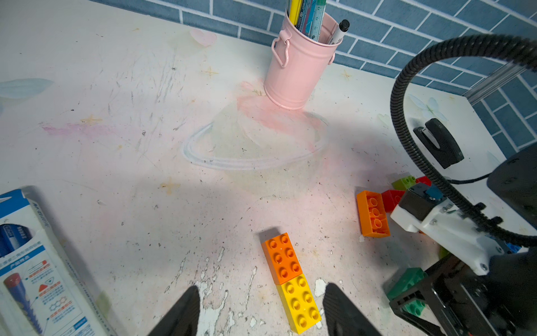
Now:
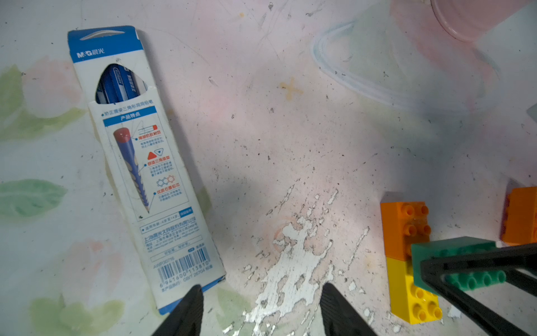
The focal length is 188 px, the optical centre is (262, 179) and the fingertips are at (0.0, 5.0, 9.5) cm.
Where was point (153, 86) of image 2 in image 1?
[41, 229]
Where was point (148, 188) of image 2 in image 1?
[40, 317]
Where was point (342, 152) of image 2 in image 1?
[221, 217]
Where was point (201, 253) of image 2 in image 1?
out of view
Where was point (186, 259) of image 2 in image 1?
out of view
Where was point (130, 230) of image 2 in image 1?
out of view
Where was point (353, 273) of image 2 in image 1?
[251, 310]
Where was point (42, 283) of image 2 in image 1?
out of view
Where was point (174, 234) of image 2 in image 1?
out of view
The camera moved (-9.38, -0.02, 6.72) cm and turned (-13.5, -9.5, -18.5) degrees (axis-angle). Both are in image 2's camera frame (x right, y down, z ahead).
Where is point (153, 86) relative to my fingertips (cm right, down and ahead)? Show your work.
Same point in image 1: (41, 229)
Lens distortion: small
Without the rotation = (41, 229) rotated by (13.5, 9.5, 18.5) degrees = (105, 123)
Disparity in x = 105 − 153 = -48 px
Pixels from centre = 105 − 262 = -157 px
Depth = (focal length × move right − pixels from centre × move ahead) ÷ disparity = (188 × (-9.38) − (-157) × 6.72) ÷ (-48) = (-1763.44 − (-1055.04)) ÷ (-48) = -708.4 ÷ (-48) = 14.8 cm
Right of the camera ≈ -8.6 cm
Down from the camera ≈ -6.8 cm
Offset = (right, down, depth) − fingertips = (-8.6, -6.8, 14.8) − (0.0, 5.0, 9.5) = (-8.6, -11.8, 5.3) cm
Between the fingers? no
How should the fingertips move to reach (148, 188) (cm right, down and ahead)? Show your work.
Same point in image 1: (40, 317)
Lens distortion: small
Without the rotation = (40, 317) rotated by (13.5, 9.5, 18.5) degrees = (99, 191)
Disparity in x = 99 − 148 = -49 px
Pixels from centre = 99 − 262 = -163 px
Depth = (focal length × move right − pixels from centre × move ahead) ÷ disparity = (188 × (-9.38) − (-163) × 6.72) ÷ (-49) = (-1763.44 − (-1095.36)) ÷ (-49) = -668.08 ÷ (-49) = 13.6 cm
Right of the camera = (x − centre x) × depth ÷ focal length = (148 − 262) × 13.6 ÷ 188 = -8.2 cm
Down from the camera = (y − centre y) × depth ÷ focal length = (188 − 179) × 13.6 ÷ 188 = 0.7 cm
Offset = (right, down, depth) − fingertips = (-8.2, 0.7, 13.6) − (0.0, 5.0, 9.5) = (-8.2, -4.3, 4.1) cm
Between the fingers? no
